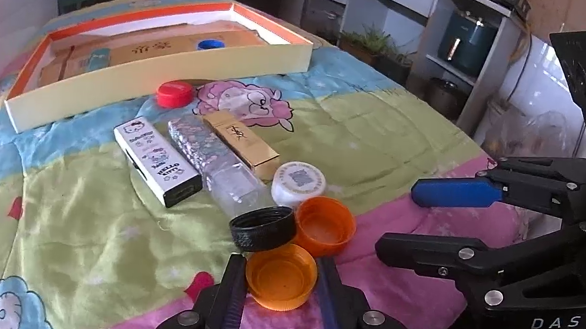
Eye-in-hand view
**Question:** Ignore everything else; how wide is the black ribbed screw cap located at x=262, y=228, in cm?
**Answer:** about 2.8 centimetres

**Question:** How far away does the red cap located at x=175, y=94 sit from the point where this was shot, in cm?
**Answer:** about 20.7 centimetres

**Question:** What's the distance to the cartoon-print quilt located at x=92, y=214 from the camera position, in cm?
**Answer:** about 13.3 centimetres

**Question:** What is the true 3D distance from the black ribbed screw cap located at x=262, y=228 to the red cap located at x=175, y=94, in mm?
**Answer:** about 148 millimetres

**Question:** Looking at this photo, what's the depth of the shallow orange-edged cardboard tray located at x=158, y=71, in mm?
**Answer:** about 210 millimetres

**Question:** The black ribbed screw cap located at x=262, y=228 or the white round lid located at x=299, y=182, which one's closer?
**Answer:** the black ribbed screw cap

